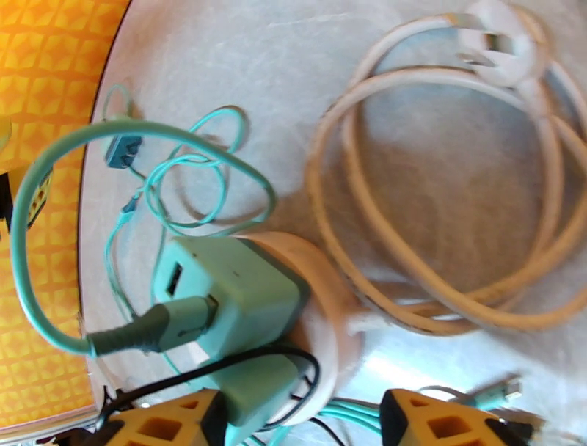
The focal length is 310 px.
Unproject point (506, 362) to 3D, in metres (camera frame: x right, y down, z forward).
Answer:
(0.087, 0.053, 0.103)

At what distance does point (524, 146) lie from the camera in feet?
0.309

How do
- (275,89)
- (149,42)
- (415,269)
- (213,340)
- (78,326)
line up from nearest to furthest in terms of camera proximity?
(213,340) < (415,269) < (275,89) < (149,42) < (78,326)

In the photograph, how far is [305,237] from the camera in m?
0.156

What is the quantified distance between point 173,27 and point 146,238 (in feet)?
0.685

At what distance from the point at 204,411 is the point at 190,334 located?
2.3 centimetres

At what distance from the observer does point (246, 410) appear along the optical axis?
82mm

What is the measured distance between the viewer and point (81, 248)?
40.7cm

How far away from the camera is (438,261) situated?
12.0 cm

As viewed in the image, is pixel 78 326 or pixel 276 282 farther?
pixel 78 326

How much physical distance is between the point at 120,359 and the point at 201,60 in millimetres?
385

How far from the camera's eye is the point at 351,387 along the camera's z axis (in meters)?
0.147

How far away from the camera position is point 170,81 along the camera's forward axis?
22.2 centimetres

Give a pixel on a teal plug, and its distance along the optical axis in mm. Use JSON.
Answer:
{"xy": [235, 293], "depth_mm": 87}

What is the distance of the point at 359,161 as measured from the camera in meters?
0.136

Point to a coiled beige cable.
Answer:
(455, 183)

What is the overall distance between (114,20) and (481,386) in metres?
0.644

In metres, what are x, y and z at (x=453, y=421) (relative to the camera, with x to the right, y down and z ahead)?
(0.041, 0.049, 0.065)

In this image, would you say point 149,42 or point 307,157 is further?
point 149,42

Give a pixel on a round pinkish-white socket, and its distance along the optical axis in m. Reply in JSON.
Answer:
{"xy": [326, 307], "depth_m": 0.114}
